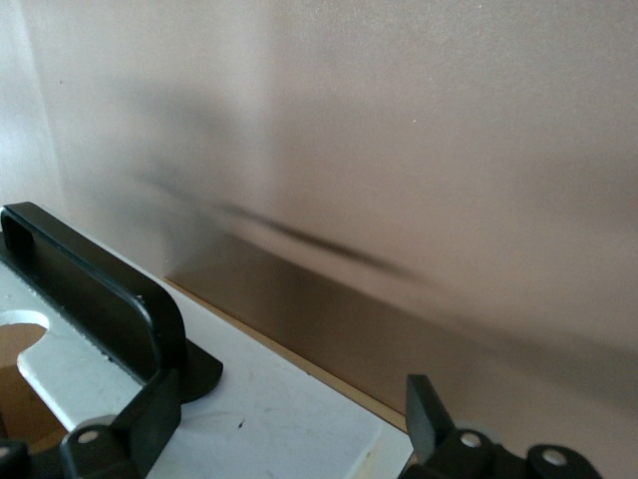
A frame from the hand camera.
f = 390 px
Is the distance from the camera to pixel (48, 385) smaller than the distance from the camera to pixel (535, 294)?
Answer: Yep
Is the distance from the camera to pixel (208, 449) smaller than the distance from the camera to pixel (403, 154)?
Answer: Yep
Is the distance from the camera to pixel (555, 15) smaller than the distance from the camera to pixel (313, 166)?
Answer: Yep
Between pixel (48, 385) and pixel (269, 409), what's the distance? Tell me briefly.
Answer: 8.9 centimetres or so.
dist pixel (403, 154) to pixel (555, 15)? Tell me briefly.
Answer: Close to 9.1 centimetres.
